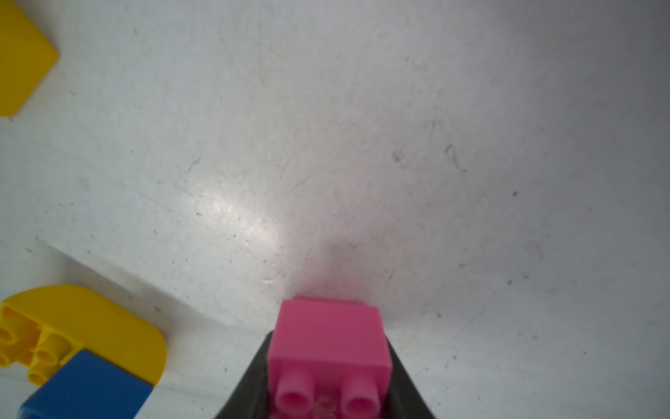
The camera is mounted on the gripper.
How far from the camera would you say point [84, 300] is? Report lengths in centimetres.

10.1 centimetres.

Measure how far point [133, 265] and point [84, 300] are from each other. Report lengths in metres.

0.028 metres.

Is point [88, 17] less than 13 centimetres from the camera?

Yes.

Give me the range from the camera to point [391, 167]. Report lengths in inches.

3.1 inches.

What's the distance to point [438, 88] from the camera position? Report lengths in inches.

2.8 inches.

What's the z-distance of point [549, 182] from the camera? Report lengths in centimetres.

7.9 centimetres.

